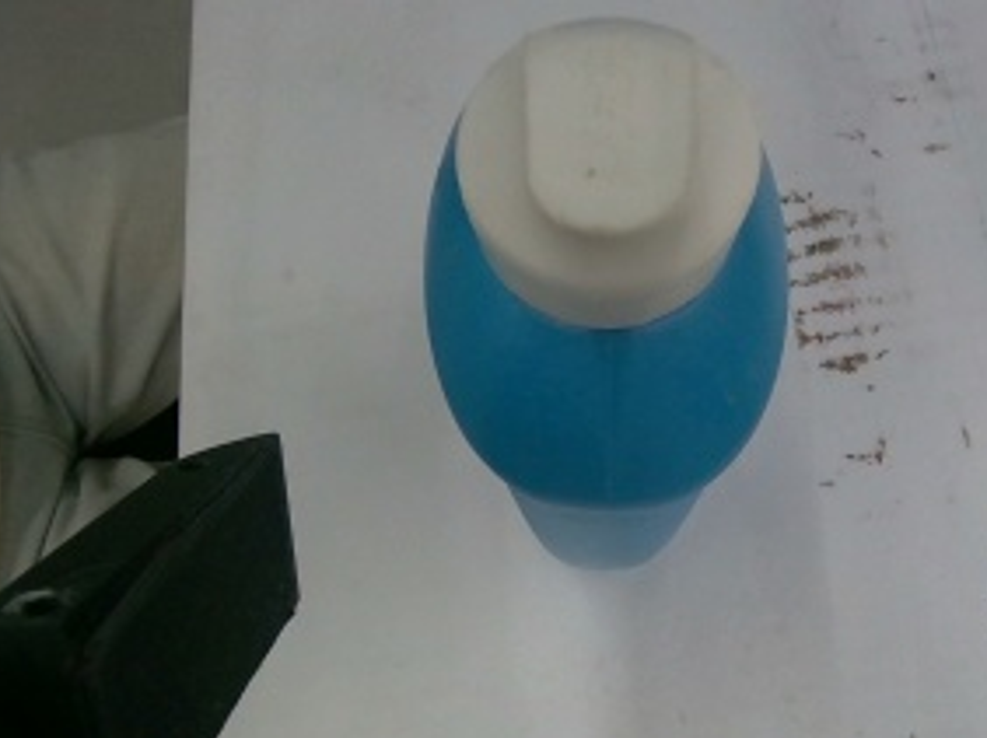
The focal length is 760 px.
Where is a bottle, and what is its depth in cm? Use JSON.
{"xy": [607, 285], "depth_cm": 7.9}
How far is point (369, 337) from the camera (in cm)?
28.0
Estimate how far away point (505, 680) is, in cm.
25.0
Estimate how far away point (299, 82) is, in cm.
30.7
